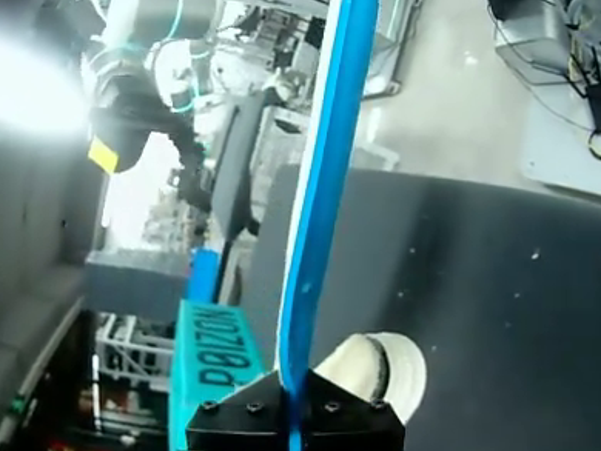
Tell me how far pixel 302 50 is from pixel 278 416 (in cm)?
334.3

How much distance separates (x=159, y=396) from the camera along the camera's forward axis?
3869 mm

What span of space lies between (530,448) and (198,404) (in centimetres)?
41.7

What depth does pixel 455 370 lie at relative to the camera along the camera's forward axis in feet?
0.664

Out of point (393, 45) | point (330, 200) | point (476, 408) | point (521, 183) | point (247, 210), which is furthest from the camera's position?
point (393, 45)

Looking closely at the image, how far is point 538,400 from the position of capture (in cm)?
13.4

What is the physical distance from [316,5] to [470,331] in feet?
7.043

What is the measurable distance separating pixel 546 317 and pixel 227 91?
5.249m

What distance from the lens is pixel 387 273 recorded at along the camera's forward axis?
314mm

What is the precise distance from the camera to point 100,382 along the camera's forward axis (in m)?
3.656

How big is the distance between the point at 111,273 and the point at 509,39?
2.205 m

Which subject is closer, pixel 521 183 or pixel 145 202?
pixel 521 183

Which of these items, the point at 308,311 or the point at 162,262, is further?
the point at 162,262

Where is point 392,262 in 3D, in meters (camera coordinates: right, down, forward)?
(0.090, 0.035, 0.310)

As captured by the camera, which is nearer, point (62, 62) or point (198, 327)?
point (198, 327)

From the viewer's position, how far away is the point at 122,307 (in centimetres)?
182.5

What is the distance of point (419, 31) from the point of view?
5.211 feet

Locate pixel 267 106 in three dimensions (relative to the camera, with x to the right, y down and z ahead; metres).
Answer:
(-0.138, -0.509, 1.325)

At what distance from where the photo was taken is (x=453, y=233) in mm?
245

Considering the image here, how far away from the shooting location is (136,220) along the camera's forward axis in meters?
5.021

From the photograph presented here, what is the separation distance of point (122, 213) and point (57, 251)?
1.394m

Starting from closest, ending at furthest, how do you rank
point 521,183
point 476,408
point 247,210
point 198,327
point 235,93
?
point 476,408 < point 198,327 < point 521,183 < point 247,210 < point 235,93

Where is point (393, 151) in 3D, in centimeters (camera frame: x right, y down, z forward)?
(49.0, -39.6, 164.5)
